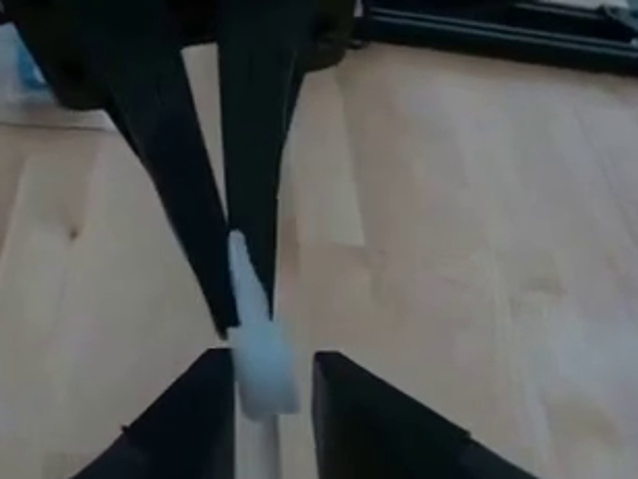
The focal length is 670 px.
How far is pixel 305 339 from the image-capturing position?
373 mm

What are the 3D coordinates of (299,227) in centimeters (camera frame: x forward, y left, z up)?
(42.7, 1.4, 0.8)

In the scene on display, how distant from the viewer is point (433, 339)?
1.306 ft

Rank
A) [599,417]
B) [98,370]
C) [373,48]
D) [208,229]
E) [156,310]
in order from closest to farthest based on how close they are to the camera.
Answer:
1. [208,229]
2. [98,370]
3. [156,310]
4. [599,417]
5. [373,48]

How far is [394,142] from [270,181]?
1.306 ft

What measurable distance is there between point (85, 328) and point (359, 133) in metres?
0.26

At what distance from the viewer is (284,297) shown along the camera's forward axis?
1.272 feet

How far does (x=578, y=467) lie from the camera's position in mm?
368

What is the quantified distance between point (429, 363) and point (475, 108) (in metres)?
0.25

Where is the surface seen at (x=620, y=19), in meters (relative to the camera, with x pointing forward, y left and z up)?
(0.676, -0.273, 0.203)

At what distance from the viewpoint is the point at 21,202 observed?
378mm

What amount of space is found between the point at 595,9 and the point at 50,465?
2.077 ft

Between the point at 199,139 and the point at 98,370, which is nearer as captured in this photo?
the point at 199,139

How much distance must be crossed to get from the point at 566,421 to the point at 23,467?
0.933ft

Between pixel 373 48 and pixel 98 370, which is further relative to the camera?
pixel 373 48

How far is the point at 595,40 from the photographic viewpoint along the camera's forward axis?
64.7cm

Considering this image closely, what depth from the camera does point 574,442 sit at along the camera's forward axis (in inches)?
14.89

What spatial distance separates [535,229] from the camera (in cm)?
48.3

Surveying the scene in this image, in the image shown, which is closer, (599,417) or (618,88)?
(599,417)

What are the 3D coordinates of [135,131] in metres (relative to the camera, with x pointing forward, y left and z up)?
(0.116, 0.033, 0.019)

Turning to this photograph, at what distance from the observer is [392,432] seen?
3.00 inches

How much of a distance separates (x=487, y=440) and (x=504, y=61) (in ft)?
1.21

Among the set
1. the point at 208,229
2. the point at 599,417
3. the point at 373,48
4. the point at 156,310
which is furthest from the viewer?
the point at 373,48
